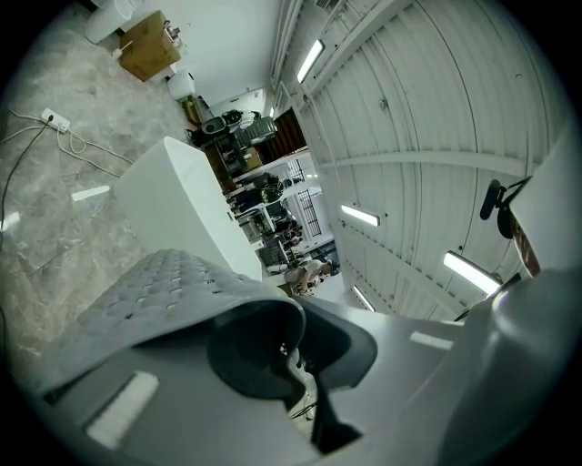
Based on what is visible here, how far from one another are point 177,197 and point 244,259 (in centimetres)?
75.6

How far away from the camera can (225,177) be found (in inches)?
124.19

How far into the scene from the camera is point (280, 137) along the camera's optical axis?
419.2 cm

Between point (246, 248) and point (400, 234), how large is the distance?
2.500 metres

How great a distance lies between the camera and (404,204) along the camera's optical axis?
1751mm

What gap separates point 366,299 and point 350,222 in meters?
2.545

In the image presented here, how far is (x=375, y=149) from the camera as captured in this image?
1818 mm

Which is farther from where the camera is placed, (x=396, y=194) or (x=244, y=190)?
(x=244, y=190)

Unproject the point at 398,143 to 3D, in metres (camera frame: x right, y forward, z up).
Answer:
(1.474, 1.370, 1.178)

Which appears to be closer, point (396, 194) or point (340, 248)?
point (396, 194)

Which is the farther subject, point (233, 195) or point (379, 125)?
point (233, 195)

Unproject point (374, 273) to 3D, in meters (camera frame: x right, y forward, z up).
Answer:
(2.333, 3.335, -1.176)

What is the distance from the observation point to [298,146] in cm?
405.0

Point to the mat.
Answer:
[150, 292]

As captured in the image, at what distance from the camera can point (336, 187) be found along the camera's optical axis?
3.554 meters

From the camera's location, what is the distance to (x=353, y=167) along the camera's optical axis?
255.2cm

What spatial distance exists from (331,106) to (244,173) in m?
2.680

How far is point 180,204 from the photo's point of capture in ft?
2.248
